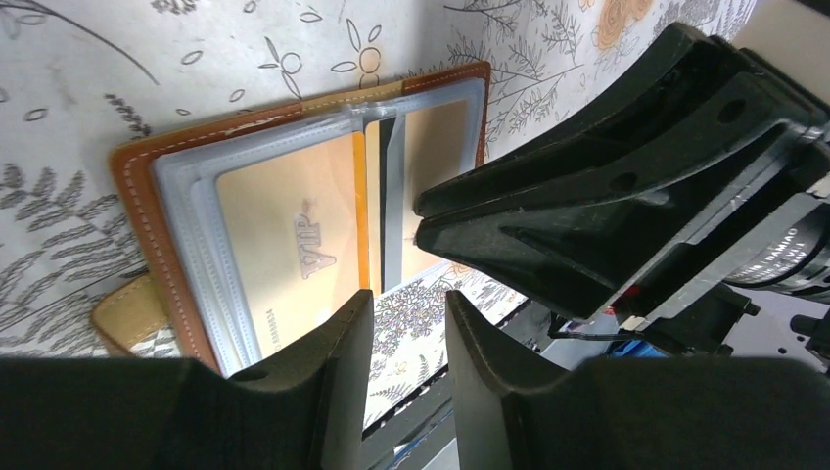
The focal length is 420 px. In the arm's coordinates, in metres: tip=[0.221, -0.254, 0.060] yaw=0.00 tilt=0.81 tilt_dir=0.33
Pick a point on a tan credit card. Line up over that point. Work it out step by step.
Tan credit card: at (292, 200)
Spot straight below the gripper: (349, 249)
Error right in the image ≈ -0.021 m
Error up in the image ≈ 0.032 m
Image right, in the arm's axes = (cos(yaw), sin(yaw)) = (cos(0.00), sin(0.00)) = (1.000, 0.000)
Image up, in the arm's axes = (-sin(yaw), cos(yaw)) = (0.000, 1.000)
Move = error right × image right + error up × image up = -0.021 × (1.000, 0.000) + 0.032 × (0.000, 1.000) = (-0.021, 0.032) m
Target = tip + move = (0.221, -0.254) + (-0.021, 0.032) = (0.200, -0.222) m
Length of the move = √((-0.021)² + 0.032²) = 0.038 m
Lined up before moving (within 0.02 m)? 0.038 ≥ 0.02, so no
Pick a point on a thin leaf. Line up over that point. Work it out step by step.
Thin leaf: at (44, 283)
Spot straight below the gripper: (349, 249)
Error right in the image ≈ -0.088 m
Error up in the image ≈ 0.028 m (as if seen from straight overhead; perspective puts the point's pixel below the landing spot)
Image right, in the arm's axes = (cos(yaw), sin(yaw)) = (cos(0.00), sin(0.00)) = (1.000, 0.000)
Image up, in the arm's axes = (-sin(yaw), cos(yaw)) = (0.000, 1.000)
Move = error right × image right + error up × image up = -0.088 × (1.000, 0.000) + 0.028 × (0.000, 1.000) = (-0.088, 0.028) m
Target = tip + move = (0.221, -0.254) + (-0.088, 0.028) = (0.133, -0.226) m
Length of the move = √((-0.088)² + 0.028²) = 0.092 m
Lined up before moving (within 0.02 m)? 0.092 ≥ 0.02, so no
